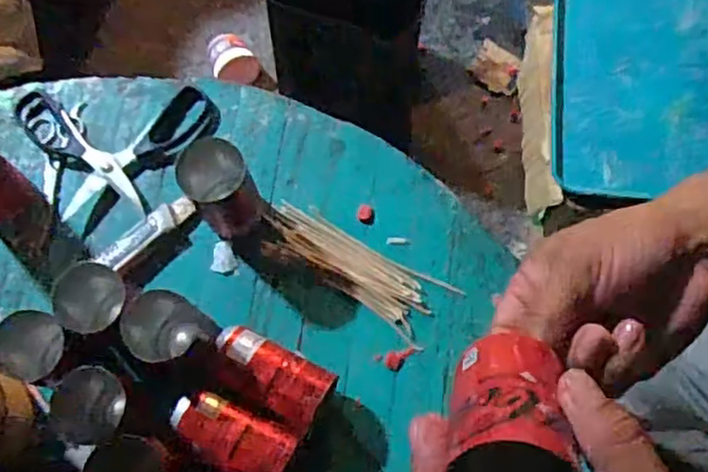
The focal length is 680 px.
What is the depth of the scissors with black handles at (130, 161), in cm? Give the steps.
Edges: (14, 117), (220, 112)
True span ~ 18.5 cm
Span in pixels = sqrt((220 - 14)**2 + (117 - 112)**2) = 206 px
Distance = focal length * true span / span in pixels = 680 * 18.5 / 206 = 61.1 cm
